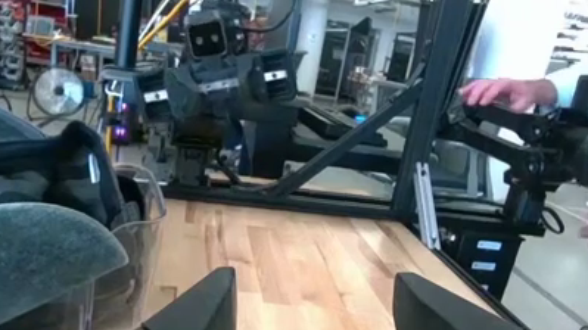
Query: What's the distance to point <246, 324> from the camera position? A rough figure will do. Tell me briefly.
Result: That's 16 inches.
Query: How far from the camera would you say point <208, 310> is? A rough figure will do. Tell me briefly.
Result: About 3 inches.
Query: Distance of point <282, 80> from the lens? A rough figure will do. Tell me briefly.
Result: Close to 23 inches.
